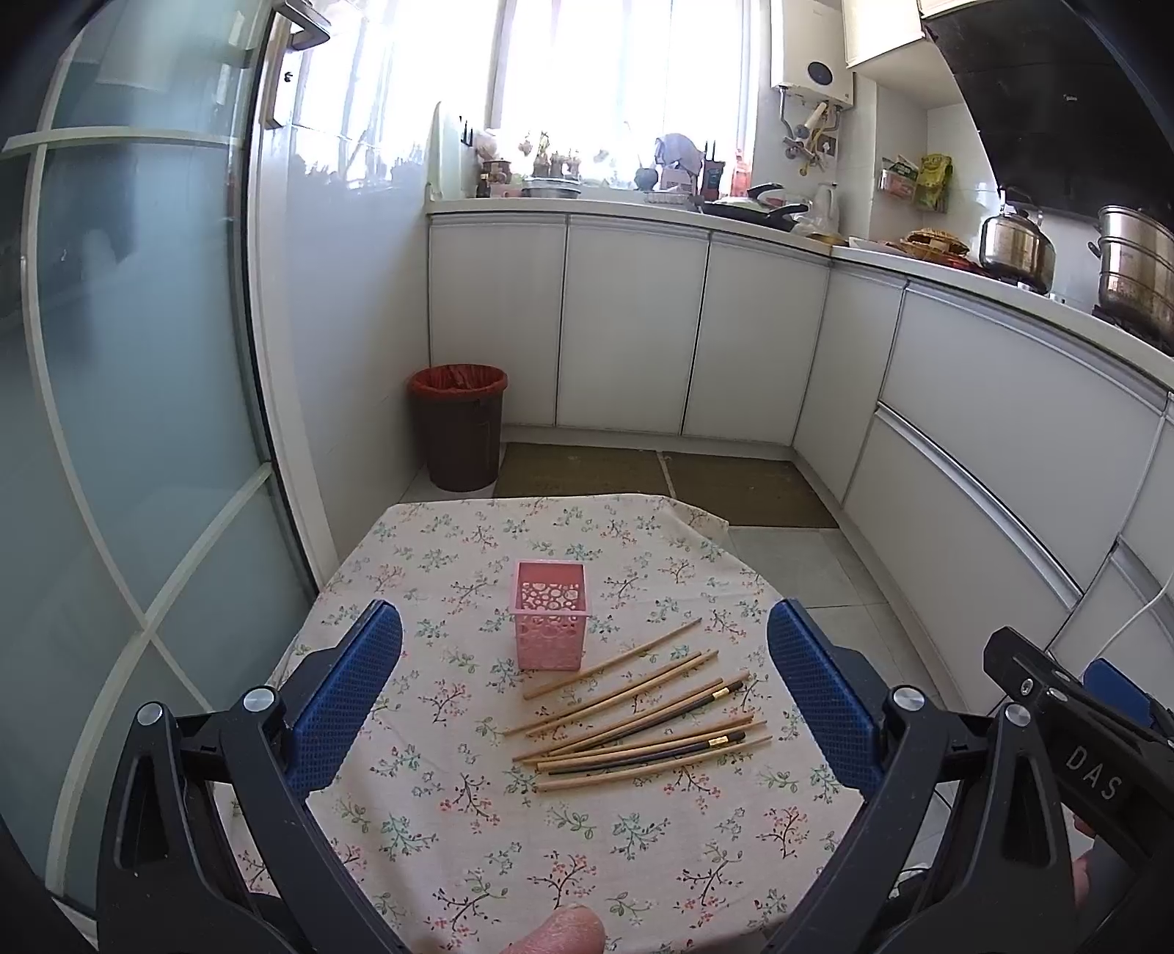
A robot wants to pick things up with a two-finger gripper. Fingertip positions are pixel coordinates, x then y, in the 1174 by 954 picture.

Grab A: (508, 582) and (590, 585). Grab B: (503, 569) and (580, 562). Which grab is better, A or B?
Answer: A

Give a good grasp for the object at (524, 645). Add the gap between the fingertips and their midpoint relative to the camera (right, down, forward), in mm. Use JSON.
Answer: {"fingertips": [[504, 605], [592, 607]], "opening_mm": 90, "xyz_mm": [-40, 129, 446]}

